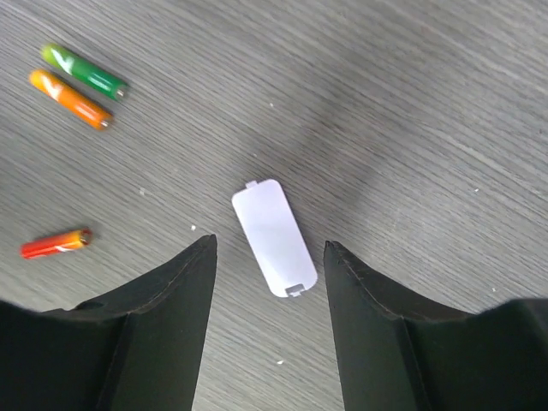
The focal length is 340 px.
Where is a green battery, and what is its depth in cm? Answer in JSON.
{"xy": [56, 55], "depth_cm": 16.2}
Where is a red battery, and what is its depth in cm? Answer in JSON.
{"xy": [69, 241], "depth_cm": 18.7}
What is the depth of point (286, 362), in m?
0.196
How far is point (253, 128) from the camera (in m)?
0.166
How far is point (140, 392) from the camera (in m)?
0.072
